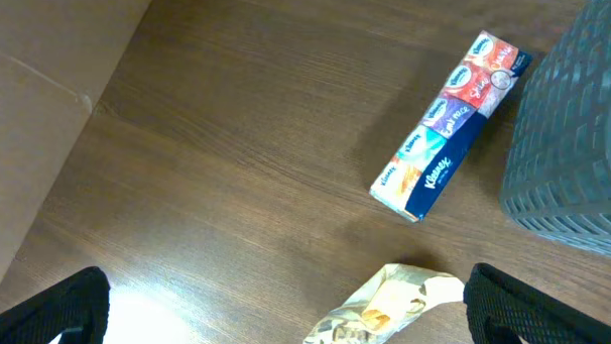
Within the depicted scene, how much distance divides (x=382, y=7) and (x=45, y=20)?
0.513 m

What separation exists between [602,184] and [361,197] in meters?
0.280

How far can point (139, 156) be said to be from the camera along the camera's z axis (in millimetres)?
536

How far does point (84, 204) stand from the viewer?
20.91 inches

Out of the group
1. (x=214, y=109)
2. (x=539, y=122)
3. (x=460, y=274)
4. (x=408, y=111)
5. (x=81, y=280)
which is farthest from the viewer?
(x=214, y=109)

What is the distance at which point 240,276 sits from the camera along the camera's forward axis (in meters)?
0.467

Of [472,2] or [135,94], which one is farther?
[135,94]

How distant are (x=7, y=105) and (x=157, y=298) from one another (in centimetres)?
34.8

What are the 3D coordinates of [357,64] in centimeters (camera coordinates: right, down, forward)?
(8.2, -17.1, 51.9)

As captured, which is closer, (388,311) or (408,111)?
(388,311)

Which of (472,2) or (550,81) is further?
(472,2)

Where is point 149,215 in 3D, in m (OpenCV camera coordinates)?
(-0.244, 0.068, 0.509)

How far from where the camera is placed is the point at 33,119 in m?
0.491

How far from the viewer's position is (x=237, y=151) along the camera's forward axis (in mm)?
512

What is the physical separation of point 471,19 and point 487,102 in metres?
0.181

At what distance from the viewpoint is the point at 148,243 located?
1.634ft

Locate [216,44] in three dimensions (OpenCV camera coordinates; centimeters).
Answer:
(-15.6, -22.2, 56.5)

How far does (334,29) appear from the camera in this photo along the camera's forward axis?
539 mm

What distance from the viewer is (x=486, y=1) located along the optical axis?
51.3 cm

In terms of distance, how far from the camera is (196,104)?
543mm

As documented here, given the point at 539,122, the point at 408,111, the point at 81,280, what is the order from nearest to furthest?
the point at 81,280
the point at 539,122
the point at 408,111

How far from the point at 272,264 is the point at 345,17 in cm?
41.2

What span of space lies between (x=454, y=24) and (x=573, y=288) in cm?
40.2
